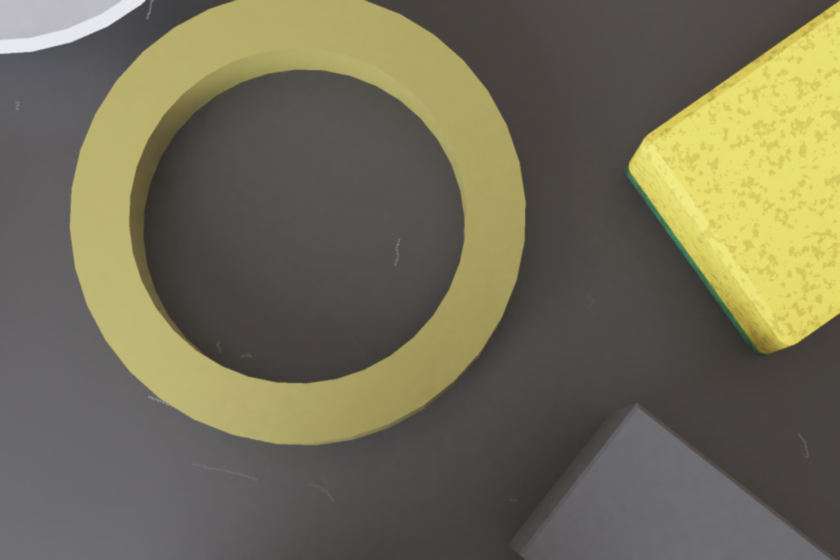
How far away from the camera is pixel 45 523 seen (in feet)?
1.601

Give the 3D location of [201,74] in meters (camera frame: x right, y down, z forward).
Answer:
(-0.049, -0.046, 0.474)

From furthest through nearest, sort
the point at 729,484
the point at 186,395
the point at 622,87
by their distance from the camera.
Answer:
the point at 622,87 > the point at 186,395 > the point at 729,484

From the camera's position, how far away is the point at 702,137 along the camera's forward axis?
455 mm

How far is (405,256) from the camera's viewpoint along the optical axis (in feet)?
1.620

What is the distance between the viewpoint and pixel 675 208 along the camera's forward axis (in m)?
0.465

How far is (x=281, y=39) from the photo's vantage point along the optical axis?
0.474 meters

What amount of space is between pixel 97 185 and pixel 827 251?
16.2 cm

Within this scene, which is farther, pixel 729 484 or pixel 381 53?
pixel 381 53

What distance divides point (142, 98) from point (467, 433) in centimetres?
10.8

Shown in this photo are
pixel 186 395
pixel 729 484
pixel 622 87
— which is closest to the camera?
pixel 729 484

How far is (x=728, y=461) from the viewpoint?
489 millimetres

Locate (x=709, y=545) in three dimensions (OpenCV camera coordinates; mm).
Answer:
(58, 54, 424)

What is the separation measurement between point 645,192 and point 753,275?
0.152ft

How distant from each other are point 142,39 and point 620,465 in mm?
161

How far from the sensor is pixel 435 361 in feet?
1.533

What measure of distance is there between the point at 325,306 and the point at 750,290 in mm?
102

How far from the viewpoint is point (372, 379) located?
1.532 feet

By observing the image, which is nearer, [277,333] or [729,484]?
[729,484]

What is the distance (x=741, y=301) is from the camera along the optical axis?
1.523 ft

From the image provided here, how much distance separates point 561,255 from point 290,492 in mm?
84

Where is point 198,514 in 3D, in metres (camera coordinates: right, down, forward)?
(-0.052, 0.055, 0.488)
